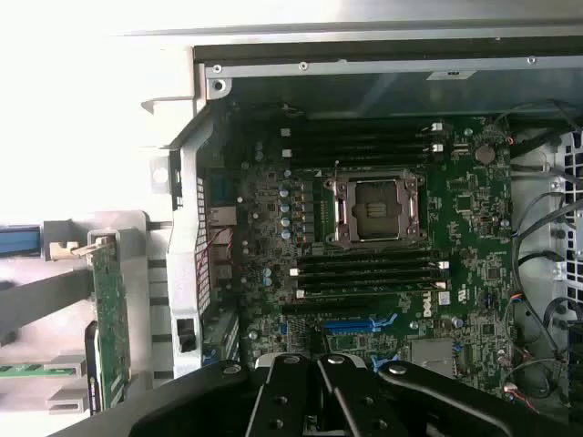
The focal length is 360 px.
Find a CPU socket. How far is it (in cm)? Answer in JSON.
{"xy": [375, 202], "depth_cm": 35.8}
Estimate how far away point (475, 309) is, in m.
0.368
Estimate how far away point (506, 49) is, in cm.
21.0
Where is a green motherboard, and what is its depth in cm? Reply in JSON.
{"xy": [371, 241], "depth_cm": 35.9}
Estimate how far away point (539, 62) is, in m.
0.211
